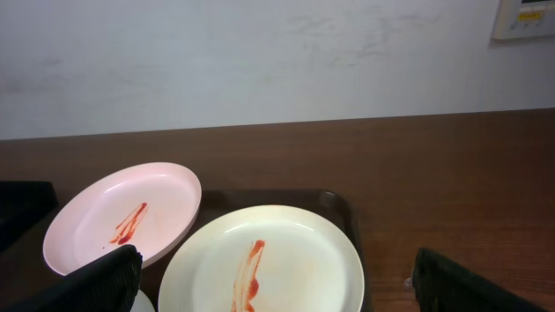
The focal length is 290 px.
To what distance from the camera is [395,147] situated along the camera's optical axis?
19.29 inches

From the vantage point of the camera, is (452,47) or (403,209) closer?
(403,209)

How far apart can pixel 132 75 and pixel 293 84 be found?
13.45 inches

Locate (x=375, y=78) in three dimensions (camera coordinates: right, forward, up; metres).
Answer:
(0.196, 0.573, 0.154)

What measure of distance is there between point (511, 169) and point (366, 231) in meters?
0.254

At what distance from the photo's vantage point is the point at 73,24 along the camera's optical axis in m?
0.559

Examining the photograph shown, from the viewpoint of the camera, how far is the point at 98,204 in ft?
1.270

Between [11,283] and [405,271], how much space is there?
1.363 ft

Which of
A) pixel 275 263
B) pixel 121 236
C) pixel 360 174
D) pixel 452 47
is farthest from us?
pixel 452 47

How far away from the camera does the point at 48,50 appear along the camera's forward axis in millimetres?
587

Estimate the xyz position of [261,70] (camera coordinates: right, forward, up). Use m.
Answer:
(-0.033, 0.580, 0.173)

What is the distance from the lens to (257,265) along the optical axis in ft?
0.972

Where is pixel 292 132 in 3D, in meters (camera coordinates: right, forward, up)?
(0.031, 0.581, 0.047)

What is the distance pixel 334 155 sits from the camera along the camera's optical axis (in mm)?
488

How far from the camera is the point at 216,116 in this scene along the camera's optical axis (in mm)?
631

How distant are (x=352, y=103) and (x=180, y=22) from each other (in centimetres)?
37.9

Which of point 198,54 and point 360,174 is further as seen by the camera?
point 198,54

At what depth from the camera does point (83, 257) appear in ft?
1.058

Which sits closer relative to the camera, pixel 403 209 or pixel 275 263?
pixel 275 263

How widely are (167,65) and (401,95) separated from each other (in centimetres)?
48.4

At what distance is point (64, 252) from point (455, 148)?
1.878ft

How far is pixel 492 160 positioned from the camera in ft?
1.415

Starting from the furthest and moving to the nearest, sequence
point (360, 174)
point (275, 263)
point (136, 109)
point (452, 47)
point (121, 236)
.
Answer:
point (136, 109), point (452, 47), point (360, 174), point (121, 236), point (275, 263)
